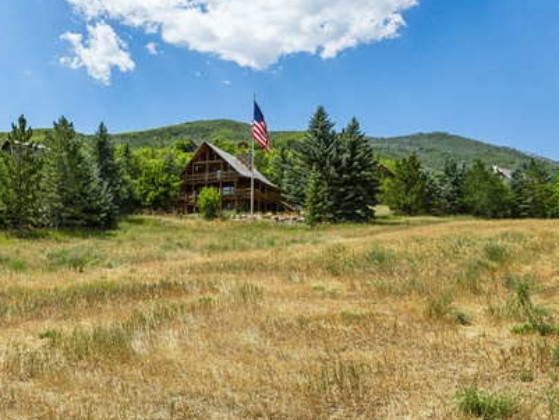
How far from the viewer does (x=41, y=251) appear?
969 inches

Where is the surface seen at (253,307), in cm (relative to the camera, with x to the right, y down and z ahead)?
(-88, 248, 1177)

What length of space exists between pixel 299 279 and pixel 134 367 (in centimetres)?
964

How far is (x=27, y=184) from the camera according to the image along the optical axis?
3722 centimetres

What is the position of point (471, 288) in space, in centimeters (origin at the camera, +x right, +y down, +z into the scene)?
(457, 216, 1422)

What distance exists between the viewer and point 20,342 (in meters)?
8.20

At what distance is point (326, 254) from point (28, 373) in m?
17.1

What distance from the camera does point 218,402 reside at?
627 cm

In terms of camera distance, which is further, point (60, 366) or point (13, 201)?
point (13, 201)

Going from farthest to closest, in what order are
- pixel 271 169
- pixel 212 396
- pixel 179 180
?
1. pixel 271 169
2. pixel 179 180
3. pixel 212 396

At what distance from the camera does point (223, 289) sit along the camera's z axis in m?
14.0

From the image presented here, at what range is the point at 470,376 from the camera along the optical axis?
25.7ft

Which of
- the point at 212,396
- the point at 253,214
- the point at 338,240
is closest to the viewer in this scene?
the point at 212,396

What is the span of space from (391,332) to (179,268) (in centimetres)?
1098

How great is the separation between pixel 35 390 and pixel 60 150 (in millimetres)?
37049

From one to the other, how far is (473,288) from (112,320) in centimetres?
951

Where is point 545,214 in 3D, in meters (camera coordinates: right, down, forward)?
(34.16, 1.21, 79.57)

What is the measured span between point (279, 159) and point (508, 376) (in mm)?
70238

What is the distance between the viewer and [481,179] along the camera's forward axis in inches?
2780

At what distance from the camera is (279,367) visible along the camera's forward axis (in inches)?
300

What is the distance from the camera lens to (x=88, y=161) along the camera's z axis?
44171 millimetres

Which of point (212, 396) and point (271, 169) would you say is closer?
point (212, 396)
